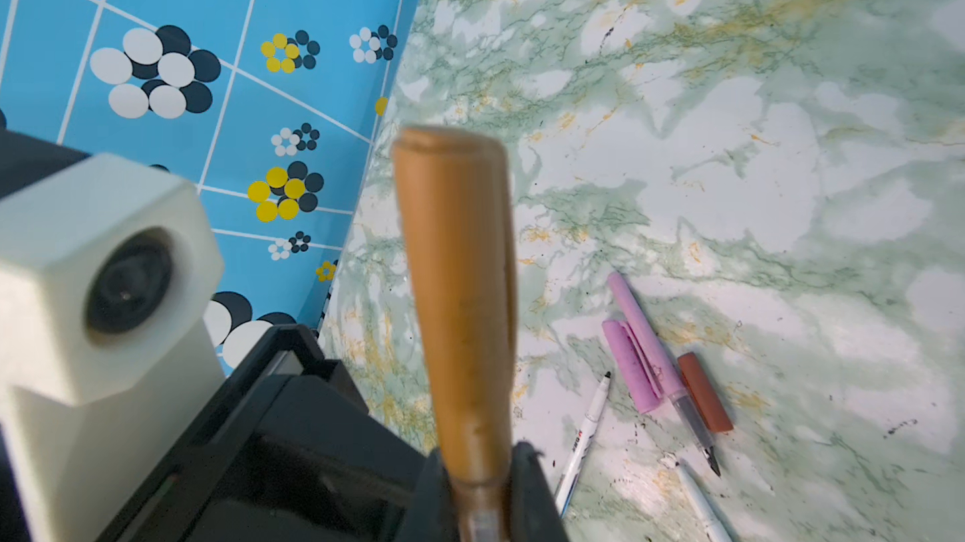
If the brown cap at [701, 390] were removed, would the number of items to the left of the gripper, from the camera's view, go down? no
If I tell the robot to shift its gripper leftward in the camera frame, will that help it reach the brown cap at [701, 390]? no
